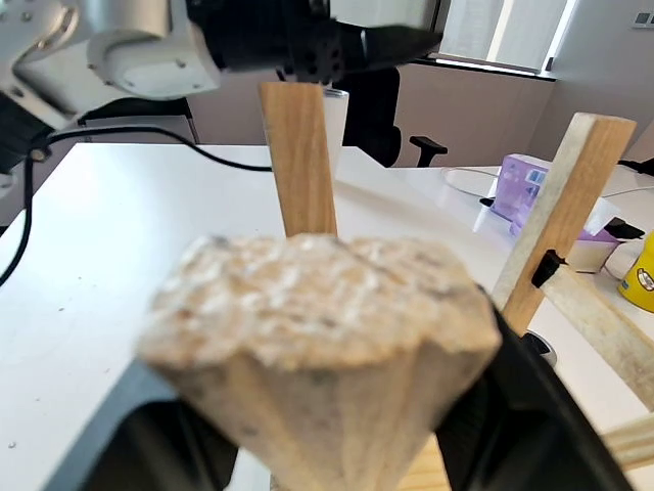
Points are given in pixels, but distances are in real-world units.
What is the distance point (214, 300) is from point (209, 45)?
20.0 centimetres

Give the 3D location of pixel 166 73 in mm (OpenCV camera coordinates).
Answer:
(-105, -118, 196)

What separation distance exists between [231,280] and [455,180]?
2.549 feet

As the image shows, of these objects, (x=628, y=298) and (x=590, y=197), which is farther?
(x=628, y=298)

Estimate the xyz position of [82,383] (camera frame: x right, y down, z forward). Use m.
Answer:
(-0.198, 0.097, 0.245)

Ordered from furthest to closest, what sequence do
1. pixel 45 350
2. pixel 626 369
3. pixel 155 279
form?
pixel 155 279 → pixel 45 350 → pixel 626 369

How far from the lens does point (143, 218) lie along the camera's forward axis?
0.447 metres

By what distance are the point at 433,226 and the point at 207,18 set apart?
440 mm

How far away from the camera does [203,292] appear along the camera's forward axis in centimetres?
6.2

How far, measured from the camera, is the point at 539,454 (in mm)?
53

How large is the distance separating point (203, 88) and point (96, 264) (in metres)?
0.264

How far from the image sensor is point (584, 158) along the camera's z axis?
0.155 m

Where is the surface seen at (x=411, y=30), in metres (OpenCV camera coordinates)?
(0.052, -0.151, 0.204)

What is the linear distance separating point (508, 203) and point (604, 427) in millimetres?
453

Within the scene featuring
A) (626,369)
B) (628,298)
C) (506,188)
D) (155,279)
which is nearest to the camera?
(626,369)

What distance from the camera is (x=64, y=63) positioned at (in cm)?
18.3

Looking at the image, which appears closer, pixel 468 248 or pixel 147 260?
pixel 147 260

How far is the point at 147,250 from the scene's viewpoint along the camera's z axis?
389mm

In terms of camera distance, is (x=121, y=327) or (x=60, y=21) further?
(x=121, y=327)

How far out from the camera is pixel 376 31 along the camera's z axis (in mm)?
204

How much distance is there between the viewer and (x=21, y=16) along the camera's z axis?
168mm

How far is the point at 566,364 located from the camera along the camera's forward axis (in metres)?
0.318

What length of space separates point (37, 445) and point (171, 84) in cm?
25.9
